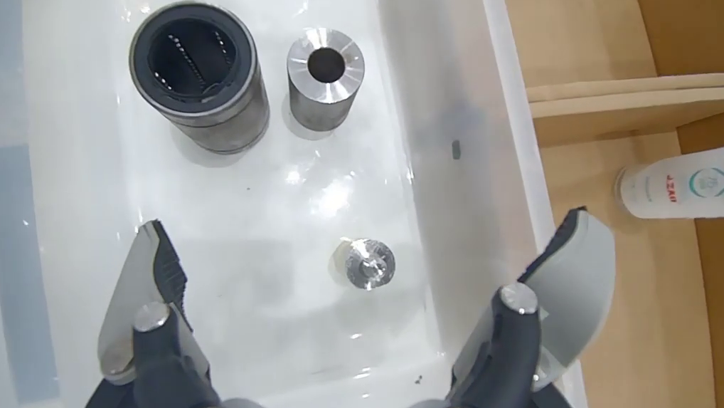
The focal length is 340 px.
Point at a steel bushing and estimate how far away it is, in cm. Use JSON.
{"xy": [323, 85], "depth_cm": 16.2}
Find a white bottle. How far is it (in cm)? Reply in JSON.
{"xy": [712, 187], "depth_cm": 17.5}
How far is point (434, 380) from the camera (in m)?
0.214
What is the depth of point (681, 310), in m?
0.241
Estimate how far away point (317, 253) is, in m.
0.209
